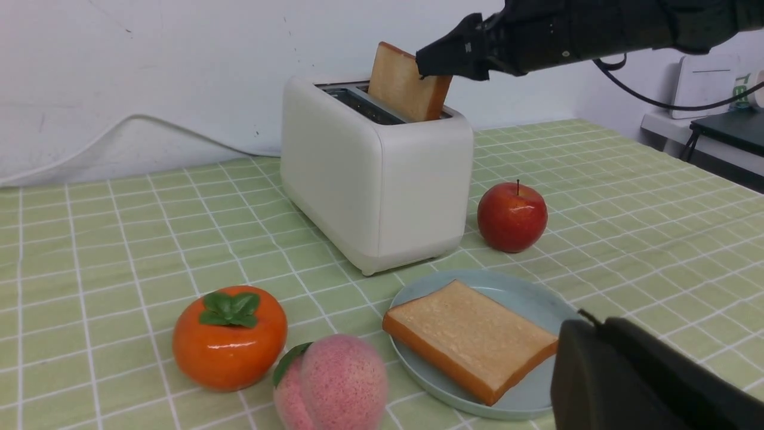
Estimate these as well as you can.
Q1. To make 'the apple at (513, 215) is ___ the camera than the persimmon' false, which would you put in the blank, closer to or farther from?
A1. closer to

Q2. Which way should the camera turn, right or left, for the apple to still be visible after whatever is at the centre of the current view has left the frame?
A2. right

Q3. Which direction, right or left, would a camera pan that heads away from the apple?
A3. left

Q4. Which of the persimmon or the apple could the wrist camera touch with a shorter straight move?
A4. the persimmon

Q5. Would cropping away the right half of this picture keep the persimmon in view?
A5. yes

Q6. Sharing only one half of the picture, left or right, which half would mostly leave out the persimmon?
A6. right

